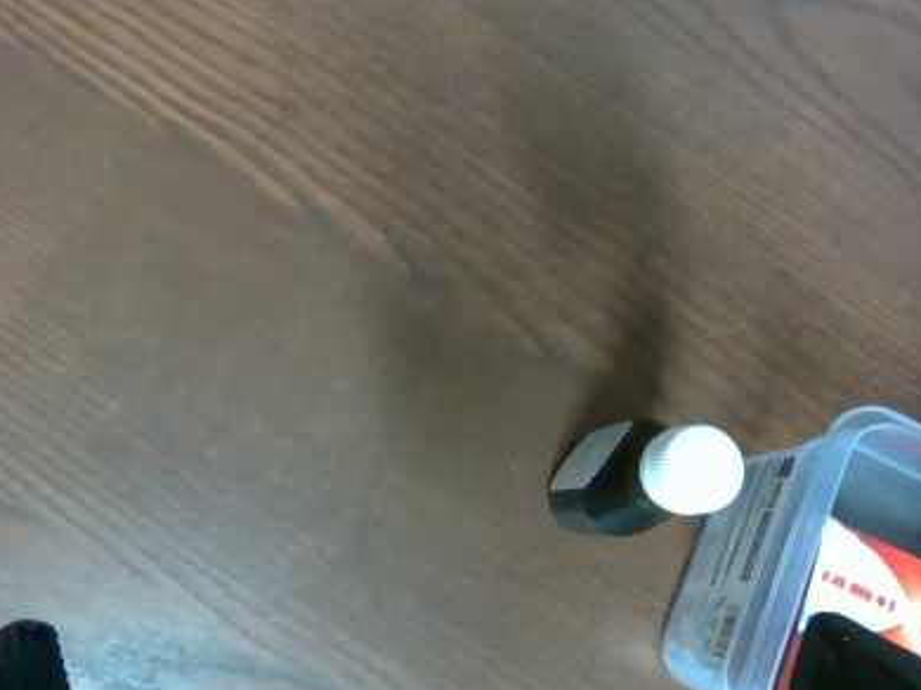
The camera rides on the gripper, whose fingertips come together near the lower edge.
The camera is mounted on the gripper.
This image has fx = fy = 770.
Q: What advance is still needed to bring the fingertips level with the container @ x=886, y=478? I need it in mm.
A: about 200mm
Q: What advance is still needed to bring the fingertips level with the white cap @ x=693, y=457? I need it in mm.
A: about 150mm
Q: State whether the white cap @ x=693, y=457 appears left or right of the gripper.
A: right
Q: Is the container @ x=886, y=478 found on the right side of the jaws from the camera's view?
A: yep
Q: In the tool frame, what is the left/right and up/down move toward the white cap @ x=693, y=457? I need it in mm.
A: right by 94mm; down by 62mm
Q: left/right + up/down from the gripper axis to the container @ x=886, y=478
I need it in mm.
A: right by 199mm; down by 103mm
